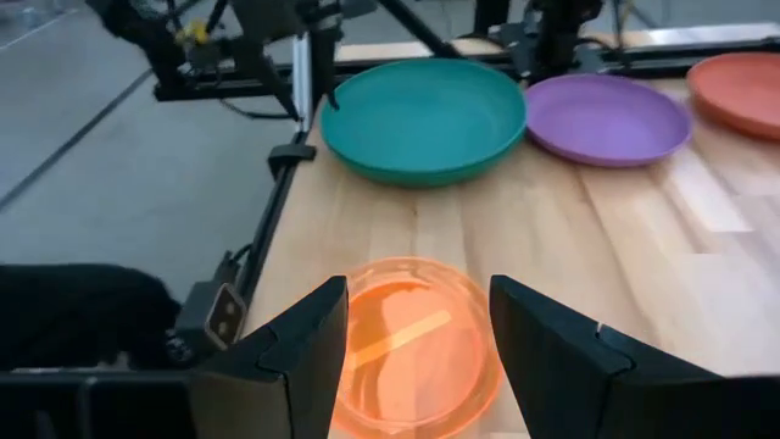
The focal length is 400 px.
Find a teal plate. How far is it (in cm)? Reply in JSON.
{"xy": [427, 126], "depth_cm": 52.3}
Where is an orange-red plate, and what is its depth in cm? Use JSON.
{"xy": [733, 79], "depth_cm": 53.1}
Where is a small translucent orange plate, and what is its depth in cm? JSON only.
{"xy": [418, 385], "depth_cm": 29.6}
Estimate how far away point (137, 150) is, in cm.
197.0
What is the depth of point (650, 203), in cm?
41.0
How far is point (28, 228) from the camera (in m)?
1.601
